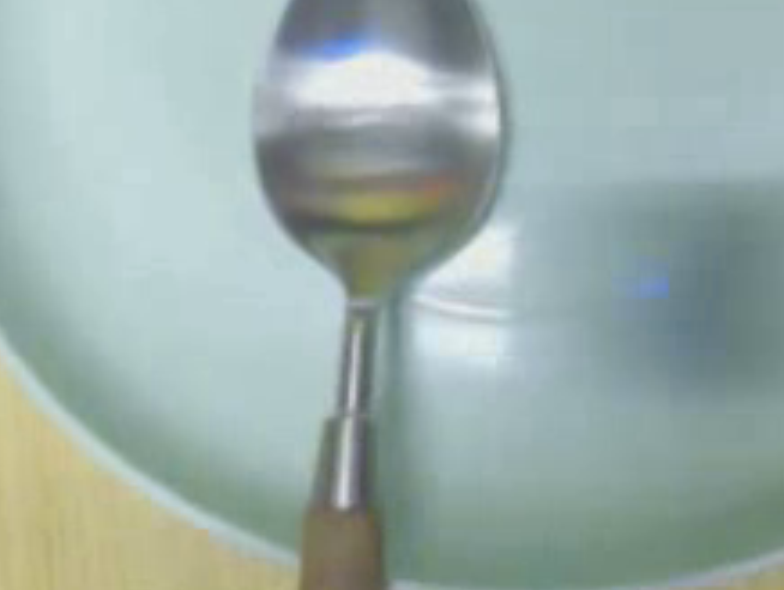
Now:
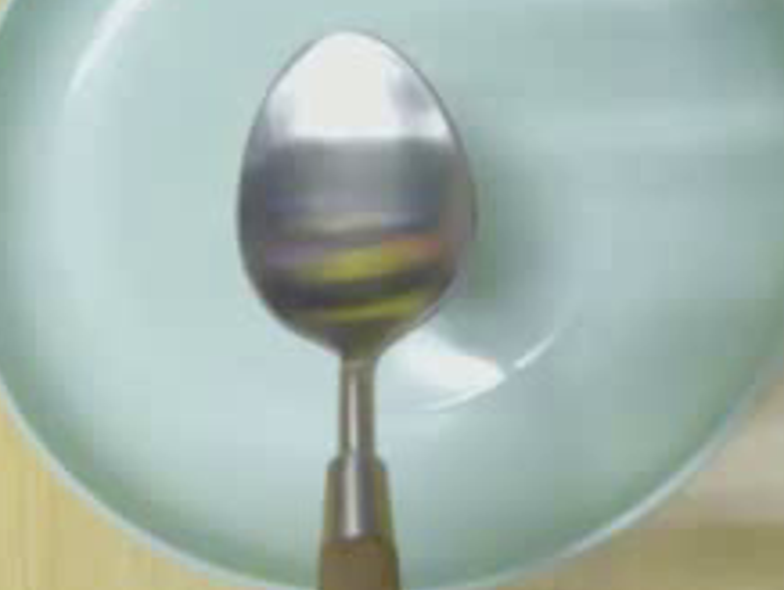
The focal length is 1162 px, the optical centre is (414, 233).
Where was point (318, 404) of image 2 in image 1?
[452, 307]
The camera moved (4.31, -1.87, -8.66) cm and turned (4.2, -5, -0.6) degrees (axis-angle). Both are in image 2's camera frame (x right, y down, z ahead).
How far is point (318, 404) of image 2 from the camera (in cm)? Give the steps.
Match in image 1: (452, 307)
Lens distortion: too large to triangulate
Depth by eye ≈ 26.3 cm
